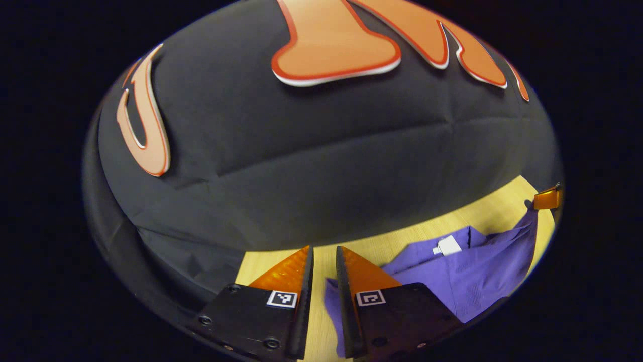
[request] How far does the camera sit from pixel [289, 206]? Roughly is fine.
[reply] about 27 centimetres
[request] Locate a label and estimate the distance from the camera (centimeters).
[reply] [447, 246], 27 centimetres
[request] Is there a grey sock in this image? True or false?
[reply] false
